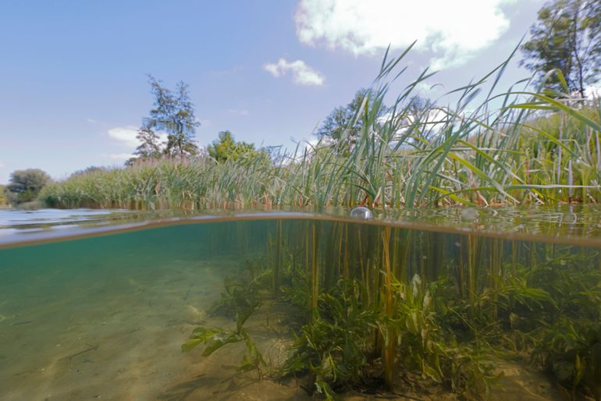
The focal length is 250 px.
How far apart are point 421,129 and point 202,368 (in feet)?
11.5

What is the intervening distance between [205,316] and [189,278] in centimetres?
211

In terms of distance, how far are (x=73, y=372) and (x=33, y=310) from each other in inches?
88.5

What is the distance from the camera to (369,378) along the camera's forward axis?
1911 millimetres

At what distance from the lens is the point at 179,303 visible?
145 inches

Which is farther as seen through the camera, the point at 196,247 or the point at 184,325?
the point at 196,247

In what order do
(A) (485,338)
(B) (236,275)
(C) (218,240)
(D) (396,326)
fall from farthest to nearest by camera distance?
1. (C) (218,240)
2. (B) (236,275)
3. (A) (485,338)
4. (D) (396,326)

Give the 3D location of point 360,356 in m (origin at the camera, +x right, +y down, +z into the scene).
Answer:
(0.45, 1.18, 1.87)

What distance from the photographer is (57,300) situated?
3838 millimetres

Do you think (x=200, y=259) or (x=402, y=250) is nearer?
(x=402, y=250)

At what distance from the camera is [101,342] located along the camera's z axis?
2742 mm

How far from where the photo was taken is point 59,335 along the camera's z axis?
292 centimetres

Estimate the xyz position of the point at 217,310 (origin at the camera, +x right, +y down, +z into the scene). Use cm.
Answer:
(-112, 148, 334)

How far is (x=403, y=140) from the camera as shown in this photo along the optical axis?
2.45 meters

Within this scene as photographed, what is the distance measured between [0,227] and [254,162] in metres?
3.47

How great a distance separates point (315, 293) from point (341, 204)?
1790mm

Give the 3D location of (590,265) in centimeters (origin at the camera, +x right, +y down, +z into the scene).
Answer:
(256, 58, 219)

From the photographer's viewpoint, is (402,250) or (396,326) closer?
(396,326)

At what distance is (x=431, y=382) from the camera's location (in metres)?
1.87

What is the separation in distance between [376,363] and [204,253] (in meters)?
5.05

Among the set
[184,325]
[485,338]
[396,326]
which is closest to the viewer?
[396,326]

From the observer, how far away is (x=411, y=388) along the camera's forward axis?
6.01 ft

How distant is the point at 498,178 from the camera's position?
2.57 meters
